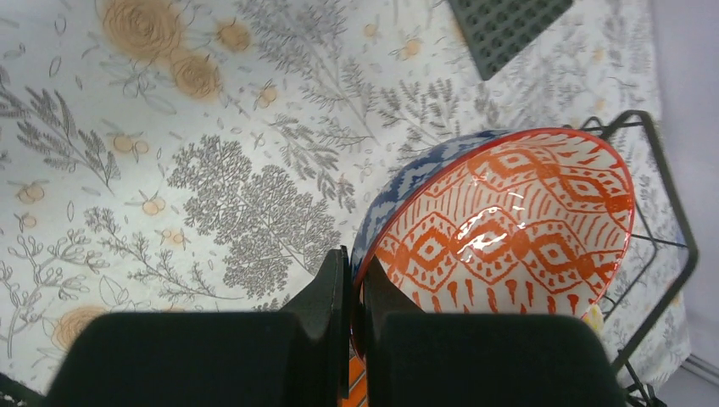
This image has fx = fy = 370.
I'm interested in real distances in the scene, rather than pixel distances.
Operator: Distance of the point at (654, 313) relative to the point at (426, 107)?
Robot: 62.1 centimeters.
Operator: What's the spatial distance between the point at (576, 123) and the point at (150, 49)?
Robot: 43.8 centimeters.
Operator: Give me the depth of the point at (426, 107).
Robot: 33.8 centimeters.
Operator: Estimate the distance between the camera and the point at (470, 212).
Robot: 16.6 centimeters.
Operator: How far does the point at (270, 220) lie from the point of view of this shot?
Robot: 30.5 centimeters.
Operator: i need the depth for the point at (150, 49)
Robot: 23.9 centimeters.
